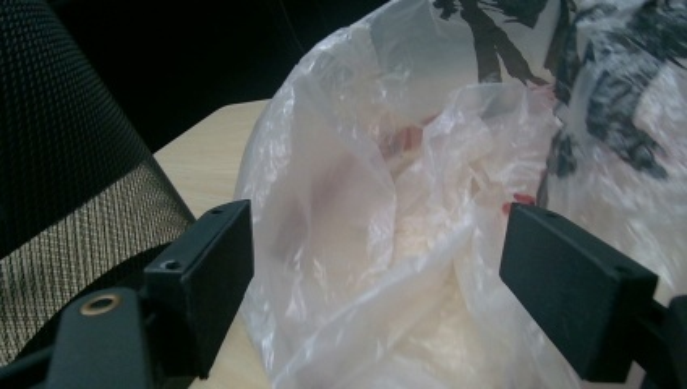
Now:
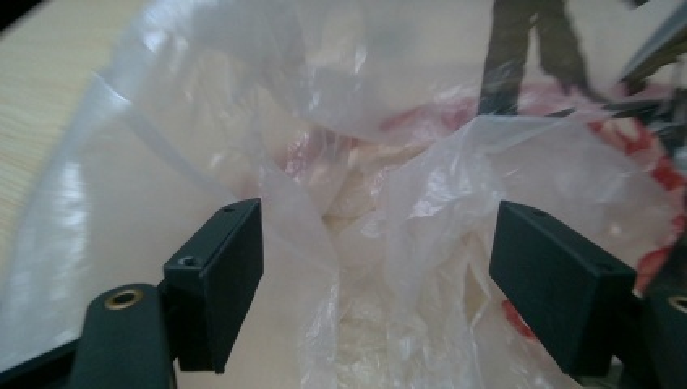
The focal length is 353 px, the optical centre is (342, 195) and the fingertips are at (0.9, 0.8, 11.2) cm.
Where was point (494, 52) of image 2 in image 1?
[482, 69]
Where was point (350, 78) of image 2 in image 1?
[402, 84]
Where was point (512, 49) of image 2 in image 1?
[491, 66]
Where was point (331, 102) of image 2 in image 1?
[392, 97]
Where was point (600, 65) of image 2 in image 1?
[534, 63]
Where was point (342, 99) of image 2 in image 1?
[398, 95]
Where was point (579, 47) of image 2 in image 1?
[522, 56]
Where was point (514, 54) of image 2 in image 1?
[492, 69]
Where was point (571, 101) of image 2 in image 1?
[528, 87]
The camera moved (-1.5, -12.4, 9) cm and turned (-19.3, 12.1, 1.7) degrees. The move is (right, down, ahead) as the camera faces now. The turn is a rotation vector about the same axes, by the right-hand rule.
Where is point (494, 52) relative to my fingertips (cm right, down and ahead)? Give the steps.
Same point in image 1: (482, 69)
Lens distortion: small
With the camera's turn undone = (482, 69) rotated by (19.3, -12.1, -1.7) degrees = (414, -80)
Shift in y = -80 - 52 = -132 px
Pixels from centre = -80 - 195 = -275 px
Depth = (focal length * move down - pixels from centre * move ahead) / shift = (353 * (-12.4) - (-275) * 9) / (-132) = (-4377.2 - (-2475)) / (-132) = -1902.2 / (-132) = 14.4 cm
Right of the camera = (x - centre x) * depth / focal length = (494 - 342) * 14.4 / 353 = 6.2 cm
Down from the camera = (y - centre y) * depth / focal length = (52 - 195) * 14.4 / 353 = -5.8 cm
Offset = (right, down, depth) - fingertips = (6.2, -5.8, 14.4) - (0.9, 0.8, 11.2) = (5.3, -6.6, 3.2) cm
Would the fingertips close on that exact spot? no
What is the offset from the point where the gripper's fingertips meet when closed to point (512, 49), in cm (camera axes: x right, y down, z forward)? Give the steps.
Same point in image 1: (491, 66)
Lens distortion: small
With the camera's turn undone = (491, 66) rotated by (19.3, -12.1, -1.7) degrees = (423, -83)
Shift in y = -83 - 49 = -132 px
Pixels from centre = -83 - 195 = -278 px
Depth = (focal length * move down - pixels from centre * move ahead) / shift = (353 * (-12.4) - (-278) * 9) / (-132) = (-4377.2 - (-2502)) / (-132) = -1875.2 / (-132) = 14.2 cm
Right of the camera = (x - centre x) * depth / focal length = (512 - 342) * 14.2 / 353 = 6.8 cm
Down from the camera = (y - centre y) * depth / focal length = (49 - 195) * 14.2 / 353 = -5.9 cm
Offset = (right, down, depth) - fingertips = (6.8, -5.9, 14.2) - (0.9, 0.8, 11.2) = (5.9, -6.7, 3.0) cm
Would the fingertips close on that exact spot? no
